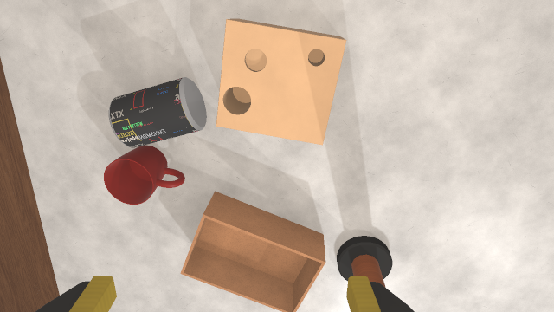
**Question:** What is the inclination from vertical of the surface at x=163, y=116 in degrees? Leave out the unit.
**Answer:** 90

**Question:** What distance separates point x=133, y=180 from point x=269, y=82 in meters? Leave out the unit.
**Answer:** 0.284

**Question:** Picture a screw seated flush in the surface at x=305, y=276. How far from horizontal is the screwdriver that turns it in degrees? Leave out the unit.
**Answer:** 0

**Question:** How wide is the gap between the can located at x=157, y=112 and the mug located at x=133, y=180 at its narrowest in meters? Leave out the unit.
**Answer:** 0.009

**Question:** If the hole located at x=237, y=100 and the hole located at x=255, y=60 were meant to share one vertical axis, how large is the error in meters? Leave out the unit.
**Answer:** 0.054

